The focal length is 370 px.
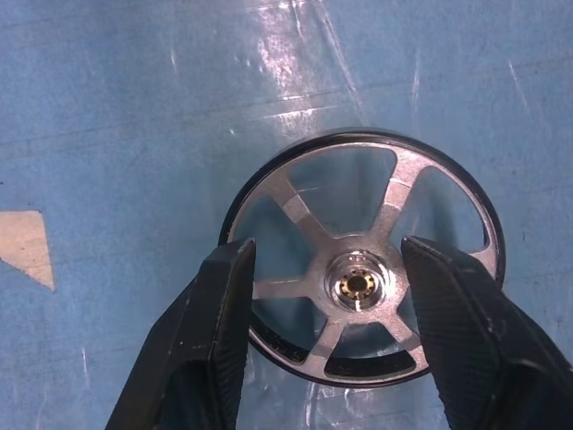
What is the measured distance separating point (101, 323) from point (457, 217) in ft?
0.437

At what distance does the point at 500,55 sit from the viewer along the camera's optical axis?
12.2 cm

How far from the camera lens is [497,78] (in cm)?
12.2

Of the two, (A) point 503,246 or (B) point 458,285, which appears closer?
(B) point 458,285

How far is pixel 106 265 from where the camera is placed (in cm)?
13.0

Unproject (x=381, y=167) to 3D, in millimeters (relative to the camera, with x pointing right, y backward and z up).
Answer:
(32, -123, 16)

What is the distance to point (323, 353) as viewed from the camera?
11.4cm

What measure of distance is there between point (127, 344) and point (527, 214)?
149 mm

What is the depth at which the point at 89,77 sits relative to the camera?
0.414 feet

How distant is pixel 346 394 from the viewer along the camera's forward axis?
0.126 meters

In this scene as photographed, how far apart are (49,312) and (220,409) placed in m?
0.099

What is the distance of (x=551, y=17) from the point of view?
0.398 feet

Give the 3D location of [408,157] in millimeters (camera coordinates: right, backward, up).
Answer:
(36, -107, 17)

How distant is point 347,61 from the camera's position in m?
0.122

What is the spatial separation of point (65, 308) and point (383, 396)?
0.389 ft

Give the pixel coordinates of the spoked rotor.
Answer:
[362,285]
